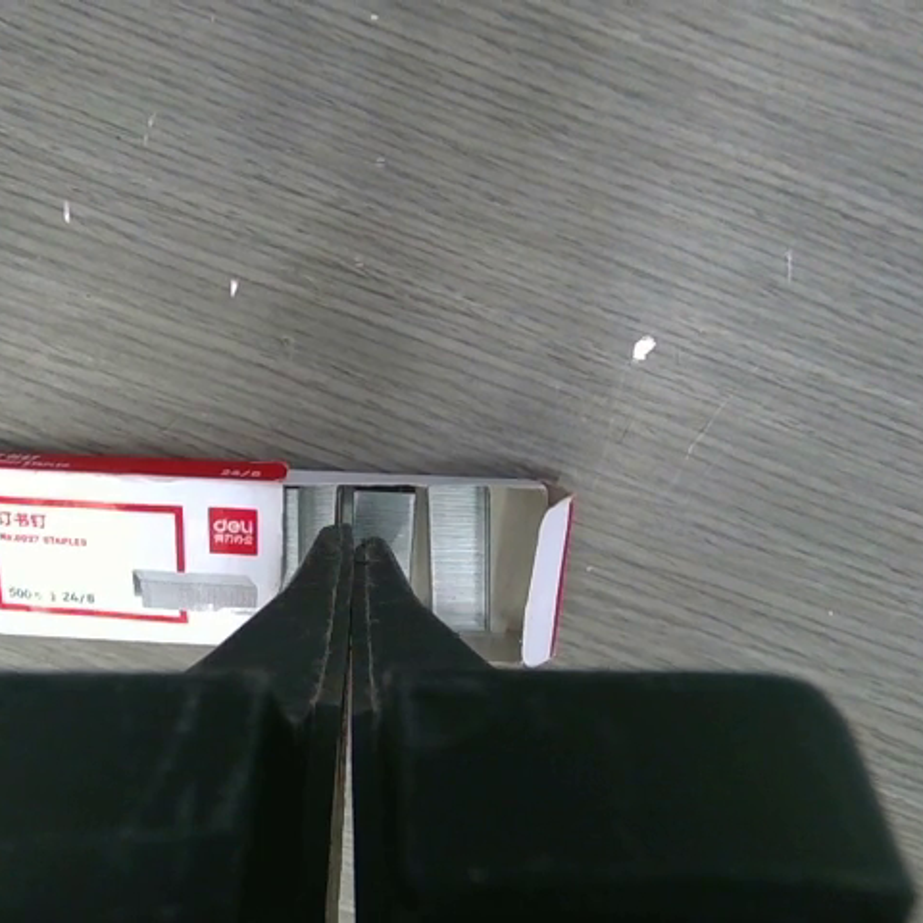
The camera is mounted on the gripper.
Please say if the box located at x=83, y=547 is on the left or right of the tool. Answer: Left
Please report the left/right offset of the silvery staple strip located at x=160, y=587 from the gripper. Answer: Left 4 cm
